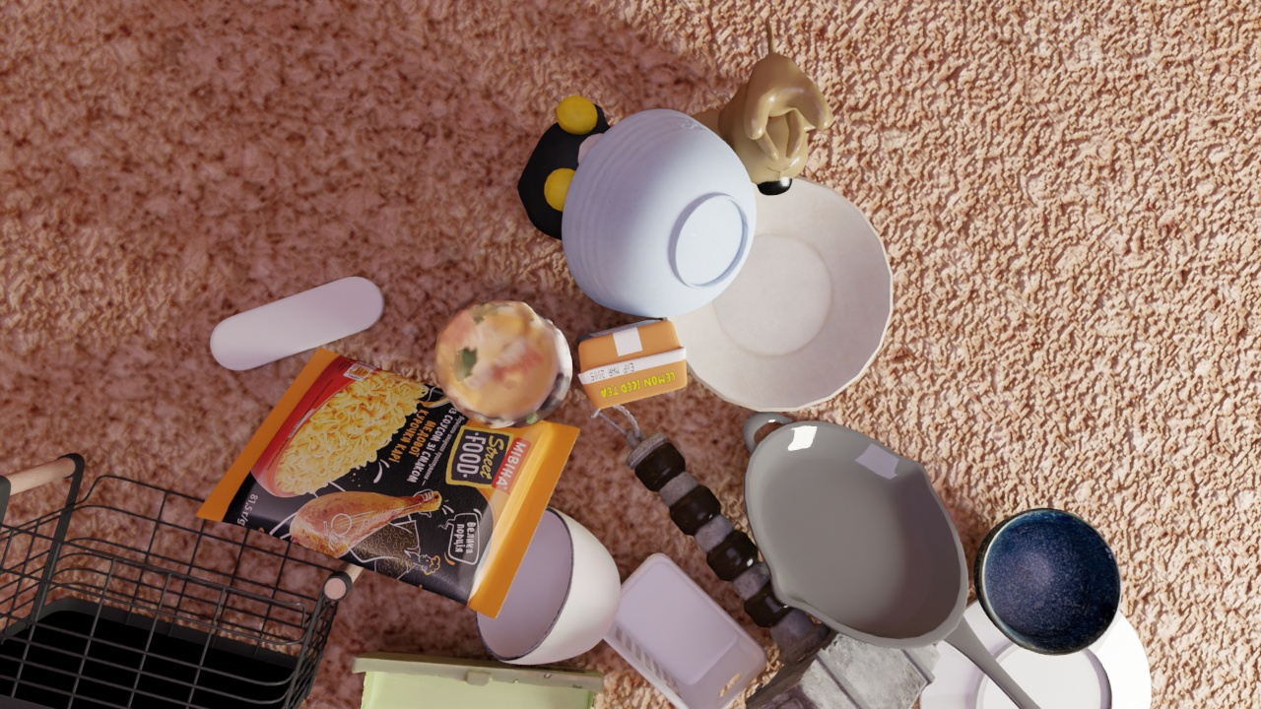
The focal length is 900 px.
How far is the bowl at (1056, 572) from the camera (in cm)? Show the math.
Endpoints: (974, 580), (1120, 580)
Physical size ~ 12.1 cm
Apparent size = 1120 - 974 = 146 px
Depth = focal length * physical size / apparent size = 900 * 12.1 / 146 = 74.6 cm
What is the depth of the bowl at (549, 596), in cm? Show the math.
Endpoints: (584, 526), (499, 660)
Physical size ~ 12.1 cm
Apparent size = sqrt((584 - 499)**2 + (660 - 526)**2) = 159 px
Depth = focal length * physical size / apparent size = 900 * 12.1 / 159 = 68.5 cm
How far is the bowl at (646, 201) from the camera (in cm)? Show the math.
Endpoints: (658, 109), (658, 318)
Physical size ~ 14.6 cm
Apparent size = 318 - 109 = 209 px
Depth = focal length * physical size / apparent size = 900 * 14.6 / 209 = 62.9 cm
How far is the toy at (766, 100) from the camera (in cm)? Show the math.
Endpoints: (766, 21), (777, 194)
Physical size ~ 13.1 cm
Apparent size = sqrt((777 - 766)**2 + (194 - 21)**2) = 173 px
Depth = focal length * physical size / apparent size = 900 * 13.1 / 173 = 68.2 cm
